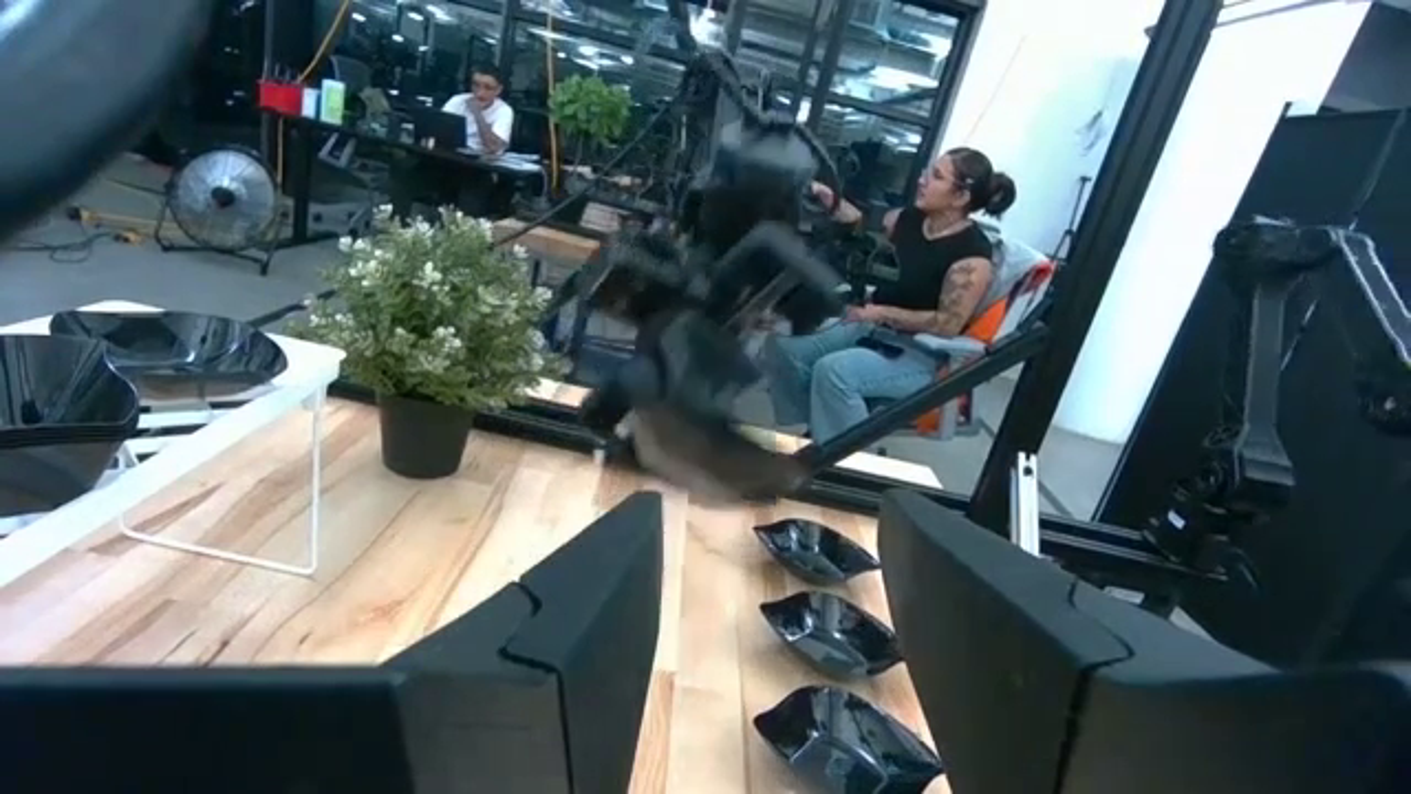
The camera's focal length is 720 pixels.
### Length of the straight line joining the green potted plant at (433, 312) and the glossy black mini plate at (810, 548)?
35.6 cm.

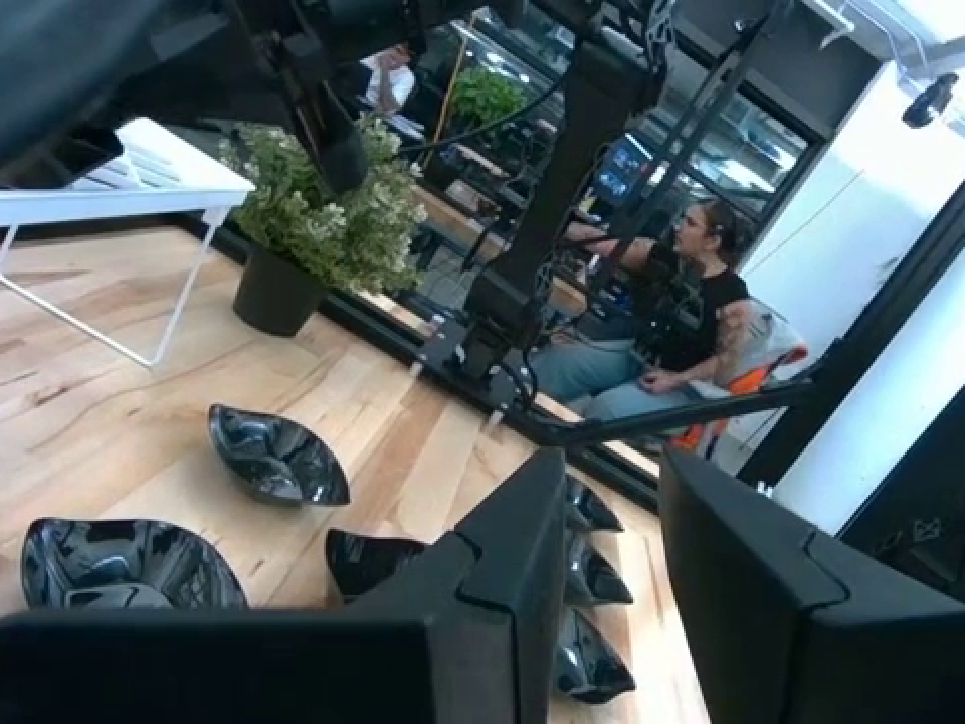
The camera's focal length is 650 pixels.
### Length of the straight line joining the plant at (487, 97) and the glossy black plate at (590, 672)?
189.6 cm.

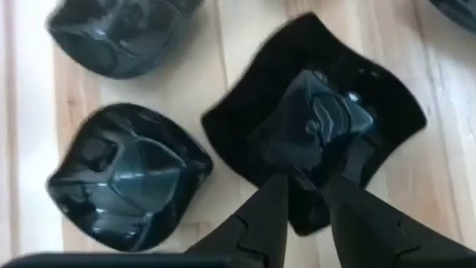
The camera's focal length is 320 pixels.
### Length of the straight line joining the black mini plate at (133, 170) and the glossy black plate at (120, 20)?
9.6 cm.

